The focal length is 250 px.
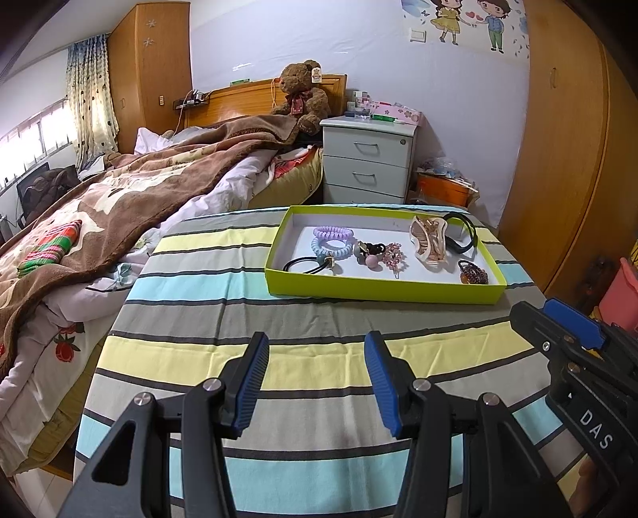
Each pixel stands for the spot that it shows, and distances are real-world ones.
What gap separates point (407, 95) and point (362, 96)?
10.20 inches

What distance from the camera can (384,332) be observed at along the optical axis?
0.225m

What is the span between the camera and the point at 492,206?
1.173 meters

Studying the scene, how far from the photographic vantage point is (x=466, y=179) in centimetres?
114.9

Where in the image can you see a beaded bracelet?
(473, 273)

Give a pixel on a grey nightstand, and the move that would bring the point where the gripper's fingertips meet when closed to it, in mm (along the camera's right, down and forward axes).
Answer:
[369, 159], offset (230, -522, 818)

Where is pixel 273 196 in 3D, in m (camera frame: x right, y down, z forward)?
(-0.155, -0.287, 0.867)

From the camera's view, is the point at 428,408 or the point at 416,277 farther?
the point at 416,277

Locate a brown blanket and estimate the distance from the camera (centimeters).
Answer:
(120,207), 55.7 centimeters

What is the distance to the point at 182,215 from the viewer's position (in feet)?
1.742

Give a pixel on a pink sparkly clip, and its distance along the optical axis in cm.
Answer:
(394, 255), 30.1 cm

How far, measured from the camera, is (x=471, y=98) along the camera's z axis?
34.25 inches

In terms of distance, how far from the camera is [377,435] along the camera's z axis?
15.2 centimetres

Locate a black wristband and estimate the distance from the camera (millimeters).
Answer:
(463, 233), 336 millimeters

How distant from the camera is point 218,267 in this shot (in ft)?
0.977

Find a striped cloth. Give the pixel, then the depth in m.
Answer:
(311, 319), 0.238 m

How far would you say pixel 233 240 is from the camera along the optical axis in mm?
345

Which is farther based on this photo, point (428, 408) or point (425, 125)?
point (425, 125)

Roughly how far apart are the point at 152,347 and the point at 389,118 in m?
1.270

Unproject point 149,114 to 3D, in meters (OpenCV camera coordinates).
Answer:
(-1.347, -1.292, 1.325)

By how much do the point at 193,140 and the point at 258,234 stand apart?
117.3cm

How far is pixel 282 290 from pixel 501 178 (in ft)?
4.881

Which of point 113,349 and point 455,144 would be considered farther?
point 455,144
